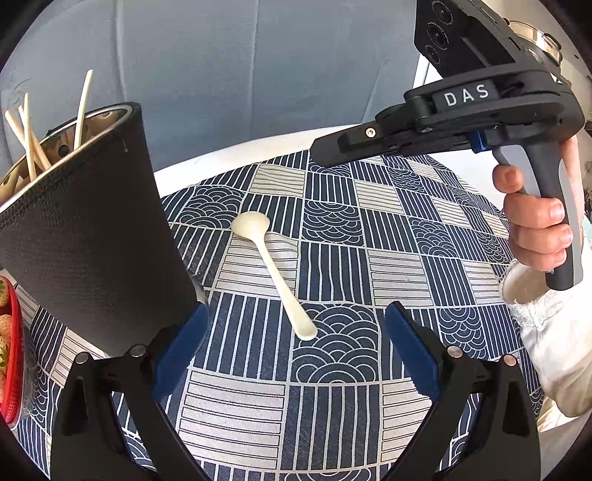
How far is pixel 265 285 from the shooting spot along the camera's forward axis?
0.667 feet

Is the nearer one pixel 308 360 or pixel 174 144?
pixel 308 360

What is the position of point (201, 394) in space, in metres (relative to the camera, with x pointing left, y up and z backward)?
(0.069, -0.114, -0.129)

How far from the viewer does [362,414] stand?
130 mm

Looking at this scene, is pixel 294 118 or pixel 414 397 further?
pixel 294 118

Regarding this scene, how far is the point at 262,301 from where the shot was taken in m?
0.19

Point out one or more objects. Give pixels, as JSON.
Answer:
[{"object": "black utensil holder", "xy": [92, 229]}, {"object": "red basket", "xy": [14, 352]}, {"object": "white sleeve", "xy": [547, 333]}]

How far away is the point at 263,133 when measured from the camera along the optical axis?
0.39 m

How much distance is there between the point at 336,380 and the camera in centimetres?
15.0

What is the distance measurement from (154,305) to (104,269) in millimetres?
46

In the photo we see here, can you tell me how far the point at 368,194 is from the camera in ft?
1.06

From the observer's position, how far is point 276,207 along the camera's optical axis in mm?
279

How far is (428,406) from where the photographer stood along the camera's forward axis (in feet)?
0.43

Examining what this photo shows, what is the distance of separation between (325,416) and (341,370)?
40mm

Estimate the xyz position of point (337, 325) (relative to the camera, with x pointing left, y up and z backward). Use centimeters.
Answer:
(-3.6, -7.3, -18.4)

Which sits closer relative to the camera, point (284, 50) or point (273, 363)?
point (273, 363)

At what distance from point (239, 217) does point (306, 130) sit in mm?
301

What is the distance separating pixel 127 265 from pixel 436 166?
1.991 ft
